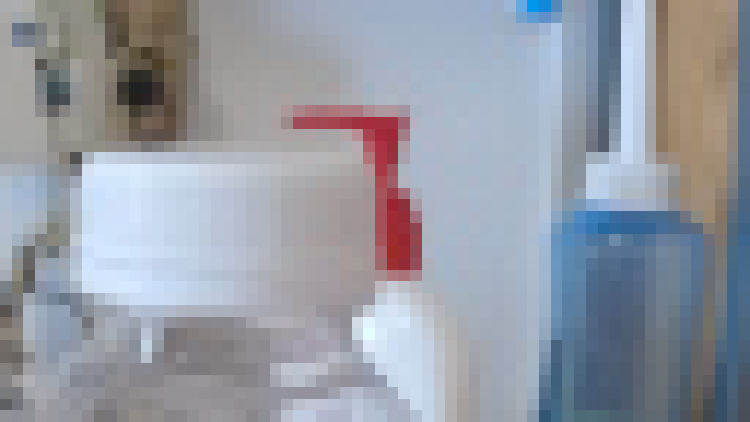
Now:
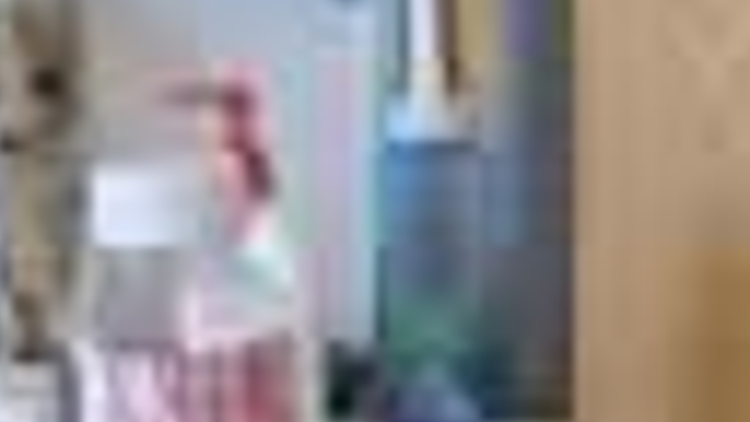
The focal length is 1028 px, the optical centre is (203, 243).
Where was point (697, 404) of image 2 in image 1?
out of view
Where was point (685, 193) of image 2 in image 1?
out of view
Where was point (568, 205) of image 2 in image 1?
out of view
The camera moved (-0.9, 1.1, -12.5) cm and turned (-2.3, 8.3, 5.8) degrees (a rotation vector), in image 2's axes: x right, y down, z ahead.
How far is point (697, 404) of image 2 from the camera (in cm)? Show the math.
Match in image 1: out of view, so can't triangulate
Depth ≈ 39.6 cm
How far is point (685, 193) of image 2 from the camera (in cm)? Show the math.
Match in image 1: out of view, so can't triangulate
Depth ≈ 39.7 cm
